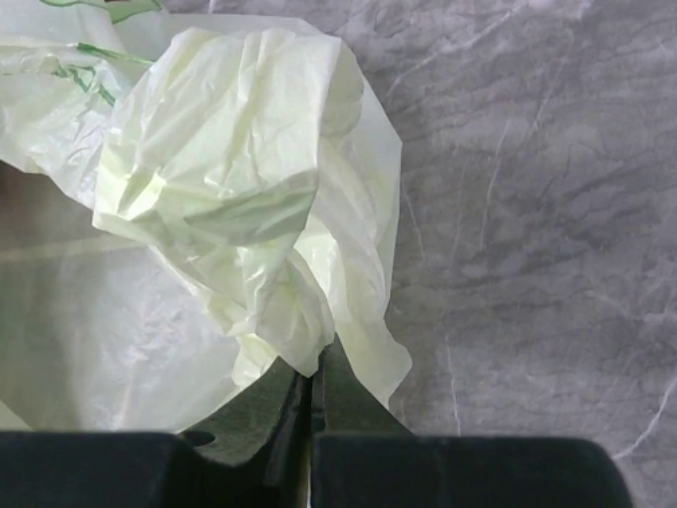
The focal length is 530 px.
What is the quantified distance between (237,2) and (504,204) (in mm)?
144

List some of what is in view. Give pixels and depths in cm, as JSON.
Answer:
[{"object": "plastic bag", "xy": [244, 186], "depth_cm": 12.4}]

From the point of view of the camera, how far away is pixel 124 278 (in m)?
0.269

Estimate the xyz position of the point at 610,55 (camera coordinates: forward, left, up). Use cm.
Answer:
(18.7, -9.6, 7.0)

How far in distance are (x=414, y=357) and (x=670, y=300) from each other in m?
0.097

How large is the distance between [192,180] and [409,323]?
125 millimetres

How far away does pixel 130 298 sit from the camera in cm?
26.9

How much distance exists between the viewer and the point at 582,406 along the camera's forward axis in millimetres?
200

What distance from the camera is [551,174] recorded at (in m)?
0.197

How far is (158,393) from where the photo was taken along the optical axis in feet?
0.881

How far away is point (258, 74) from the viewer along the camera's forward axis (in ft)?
0.441

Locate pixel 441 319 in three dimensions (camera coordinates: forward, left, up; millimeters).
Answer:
(216, -42, -27)

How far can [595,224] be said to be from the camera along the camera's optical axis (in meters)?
0.193

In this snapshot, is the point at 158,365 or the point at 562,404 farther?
the point at 158,365

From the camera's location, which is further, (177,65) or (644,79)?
(644,79)

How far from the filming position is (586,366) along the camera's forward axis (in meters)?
0.198

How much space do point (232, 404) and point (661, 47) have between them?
0.185m

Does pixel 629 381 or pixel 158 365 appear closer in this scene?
pixel 629 381
